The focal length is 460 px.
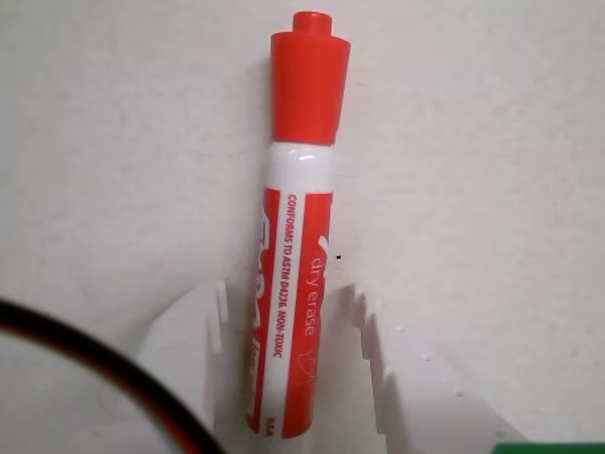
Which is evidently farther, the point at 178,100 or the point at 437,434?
the point at 178,100

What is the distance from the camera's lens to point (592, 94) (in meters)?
0.127

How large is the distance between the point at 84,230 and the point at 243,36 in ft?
0.236

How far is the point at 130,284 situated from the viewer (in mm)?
141

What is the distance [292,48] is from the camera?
0.366ft

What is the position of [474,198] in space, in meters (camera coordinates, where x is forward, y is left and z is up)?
(0.133, -0.051, 0.008)

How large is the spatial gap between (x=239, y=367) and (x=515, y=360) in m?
0.087

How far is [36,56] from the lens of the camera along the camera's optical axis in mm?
129

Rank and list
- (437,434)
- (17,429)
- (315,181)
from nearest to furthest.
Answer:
(437,434) < (315,181) < (17,429)

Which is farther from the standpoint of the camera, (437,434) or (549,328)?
(549,328)

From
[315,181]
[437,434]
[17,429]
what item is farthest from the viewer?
[17,429]

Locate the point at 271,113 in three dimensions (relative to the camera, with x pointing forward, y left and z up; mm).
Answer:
(130, 9, 32)

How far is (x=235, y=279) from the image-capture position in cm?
14.0

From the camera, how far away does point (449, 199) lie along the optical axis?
0.134 metres

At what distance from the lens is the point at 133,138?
0.133 metres

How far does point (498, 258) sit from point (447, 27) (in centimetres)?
6.8

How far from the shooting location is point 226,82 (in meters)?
0.129

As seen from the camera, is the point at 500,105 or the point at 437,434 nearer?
the point at 437,434

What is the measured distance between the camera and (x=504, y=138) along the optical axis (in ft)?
0.426

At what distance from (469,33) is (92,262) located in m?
0.126

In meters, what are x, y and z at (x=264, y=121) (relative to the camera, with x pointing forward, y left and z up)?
(0.131, 0.011, 0.030)

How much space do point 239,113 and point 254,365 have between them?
7.1cm

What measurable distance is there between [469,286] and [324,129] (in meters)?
0.066
